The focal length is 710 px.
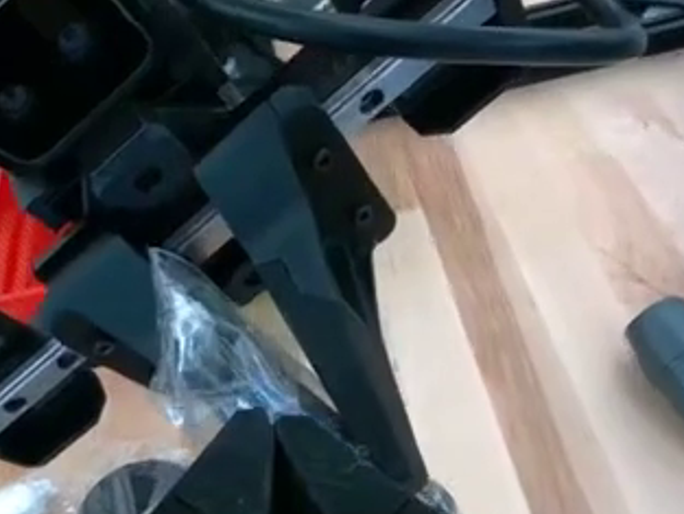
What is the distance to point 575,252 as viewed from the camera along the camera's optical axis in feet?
1.55

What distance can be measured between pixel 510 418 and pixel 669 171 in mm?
215

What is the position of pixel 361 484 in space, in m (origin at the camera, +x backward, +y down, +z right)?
(-0.078, 0.025, 0.002)

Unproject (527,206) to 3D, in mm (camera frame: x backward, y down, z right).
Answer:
(-503, -32, 118)

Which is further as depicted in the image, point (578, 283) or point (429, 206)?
point (429, 206)

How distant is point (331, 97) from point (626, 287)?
325 mm

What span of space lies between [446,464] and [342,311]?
264 millimetres

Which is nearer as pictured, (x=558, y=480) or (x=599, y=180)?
(x=558, y=480)

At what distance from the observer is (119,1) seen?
14.3cm

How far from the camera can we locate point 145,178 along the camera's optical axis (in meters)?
0.17

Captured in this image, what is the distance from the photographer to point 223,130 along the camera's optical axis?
17.4cm

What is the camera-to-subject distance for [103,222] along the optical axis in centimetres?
16.7

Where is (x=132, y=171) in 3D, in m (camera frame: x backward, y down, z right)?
(-0.166, -0.021, -0.050)

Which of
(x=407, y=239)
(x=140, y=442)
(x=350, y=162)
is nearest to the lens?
(x=350, y=162)

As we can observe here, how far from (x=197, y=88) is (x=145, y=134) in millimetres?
18

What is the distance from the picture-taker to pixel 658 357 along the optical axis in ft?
1.24

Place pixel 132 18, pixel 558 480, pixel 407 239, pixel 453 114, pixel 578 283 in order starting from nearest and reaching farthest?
pixel 132 18 → pixel 453 114 → pixel 558 480 → pixel 578 283 → pixel 407 239

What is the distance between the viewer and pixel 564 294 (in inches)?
17.72

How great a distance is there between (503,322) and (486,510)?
0.389 feet

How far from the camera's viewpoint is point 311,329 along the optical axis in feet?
0.47

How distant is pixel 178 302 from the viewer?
0.14m

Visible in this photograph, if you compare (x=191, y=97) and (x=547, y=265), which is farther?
(x=547, y=265)
